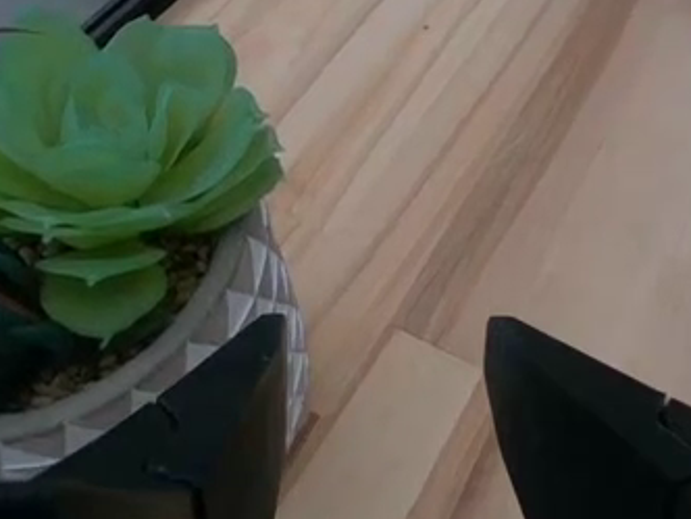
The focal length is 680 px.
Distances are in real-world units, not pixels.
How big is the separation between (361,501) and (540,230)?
5.94 inches

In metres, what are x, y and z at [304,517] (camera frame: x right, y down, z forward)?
(-0.016, 0.098, 0.260)

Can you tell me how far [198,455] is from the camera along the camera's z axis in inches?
2.48

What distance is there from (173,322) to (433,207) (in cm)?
19.4

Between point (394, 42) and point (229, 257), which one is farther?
point (394, 42)

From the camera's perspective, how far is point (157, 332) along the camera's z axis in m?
0.168

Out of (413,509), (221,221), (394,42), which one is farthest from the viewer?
(394,42)

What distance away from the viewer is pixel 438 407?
0.280m

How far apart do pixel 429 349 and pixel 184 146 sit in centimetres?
16.0

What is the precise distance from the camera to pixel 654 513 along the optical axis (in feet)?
0.210

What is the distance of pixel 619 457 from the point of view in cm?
7.0

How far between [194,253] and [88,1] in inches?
83.83

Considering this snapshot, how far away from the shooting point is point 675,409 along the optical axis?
0.074 m

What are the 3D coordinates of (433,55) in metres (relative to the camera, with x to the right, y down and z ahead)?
(0.052, -0.122, 0.399)

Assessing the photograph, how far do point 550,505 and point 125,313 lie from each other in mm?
104

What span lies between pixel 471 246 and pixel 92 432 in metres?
0.205

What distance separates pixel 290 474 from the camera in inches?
10.60

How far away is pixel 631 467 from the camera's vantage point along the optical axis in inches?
2.66

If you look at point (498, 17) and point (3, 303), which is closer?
point (3, 303)

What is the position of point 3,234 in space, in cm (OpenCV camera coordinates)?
(-7.8, -0.6, 15.1)

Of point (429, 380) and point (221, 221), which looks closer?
point (221, 221)

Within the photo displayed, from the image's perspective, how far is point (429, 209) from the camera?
336 millimetres

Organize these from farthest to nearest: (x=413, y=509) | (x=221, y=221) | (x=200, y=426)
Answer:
(x=413, y=509) > (x=221, y=221) > (x=200, y=426)
